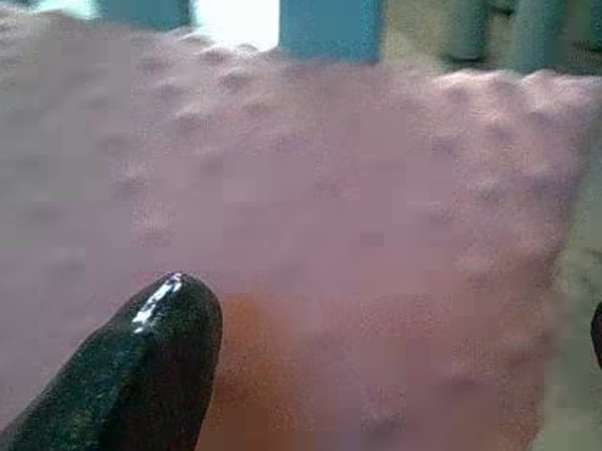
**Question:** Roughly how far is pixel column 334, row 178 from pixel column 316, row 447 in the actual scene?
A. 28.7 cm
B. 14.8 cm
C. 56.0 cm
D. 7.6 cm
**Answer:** D.

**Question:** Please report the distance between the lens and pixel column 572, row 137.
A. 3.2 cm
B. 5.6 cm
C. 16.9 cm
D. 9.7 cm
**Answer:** C.

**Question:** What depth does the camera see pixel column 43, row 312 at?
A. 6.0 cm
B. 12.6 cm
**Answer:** B.

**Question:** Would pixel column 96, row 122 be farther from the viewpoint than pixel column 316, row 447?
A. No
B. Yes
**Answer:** B.

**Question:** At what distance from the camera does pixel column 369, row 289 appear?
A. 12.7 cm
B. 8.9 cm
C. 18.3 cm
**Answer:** A.

